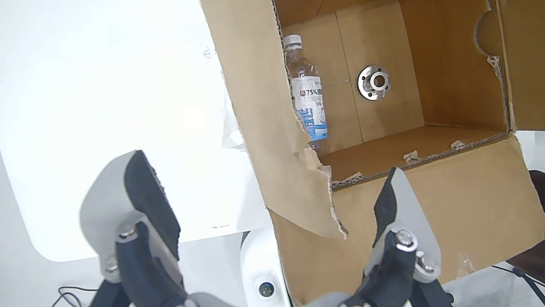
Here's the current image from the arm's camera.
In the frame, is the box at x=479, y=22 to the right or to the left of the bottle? right
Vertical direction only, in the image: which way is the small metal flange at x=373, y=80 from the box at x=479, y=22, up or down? down
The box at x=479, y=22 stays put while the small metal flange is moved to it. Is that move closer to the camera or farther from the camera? closer
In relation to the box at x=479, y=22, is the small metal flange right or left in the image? left
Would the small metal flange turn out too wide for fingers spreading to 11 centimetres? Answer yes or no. no
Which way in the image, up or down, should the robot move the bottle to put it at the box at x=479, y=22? up
